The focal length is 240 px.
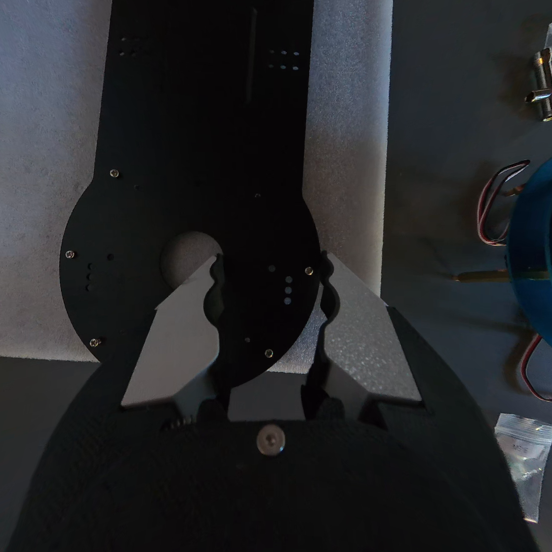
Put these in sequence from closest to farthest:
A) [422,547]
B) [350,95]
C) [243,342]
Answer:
[422,547]
[243,342]
[350,95]

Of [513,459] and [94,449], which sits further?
[513,459]

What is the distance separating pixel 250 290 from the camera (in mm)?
146

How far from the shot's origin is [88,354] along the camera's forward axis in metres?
0.151

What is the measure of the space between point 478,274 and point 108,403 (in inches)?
7.38

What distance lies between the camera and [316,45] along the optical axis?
6.51 inches

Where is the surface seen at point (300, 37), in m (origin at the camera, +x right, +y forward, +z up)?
(0.016, 0.155, 0.156)

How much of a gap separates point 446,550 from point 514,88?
0.265 m

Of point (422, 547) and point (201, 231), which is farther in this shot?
point (201, 231)

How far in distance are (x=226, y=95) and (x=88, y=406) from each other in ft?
0.572

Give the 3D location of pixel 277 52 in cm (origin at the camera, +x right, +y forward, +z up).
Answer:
(0.1, 15.4, 14.5)

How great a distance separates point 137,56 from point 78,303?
160 mm

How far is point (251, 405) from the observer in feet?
0.508

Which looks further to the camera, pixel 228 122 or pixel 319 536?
pixel 228 122

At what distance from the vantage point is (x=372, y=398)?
6.2 centimetres

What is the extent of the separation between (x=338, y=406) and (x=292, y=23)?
220 mm

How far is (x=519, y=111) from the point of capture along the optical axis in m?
0.170

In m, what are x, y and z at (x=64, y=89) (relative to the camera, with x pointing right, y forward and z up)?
(-0.142, 0.157, 0.124)

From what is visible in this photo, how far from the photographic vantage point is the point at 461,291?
0.534 feet

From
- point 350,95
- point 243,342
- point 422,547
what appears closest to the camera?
point 422,547

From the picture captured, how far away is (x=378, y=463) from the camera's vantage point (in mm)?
47

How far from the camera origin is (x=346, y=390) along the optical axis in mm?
67
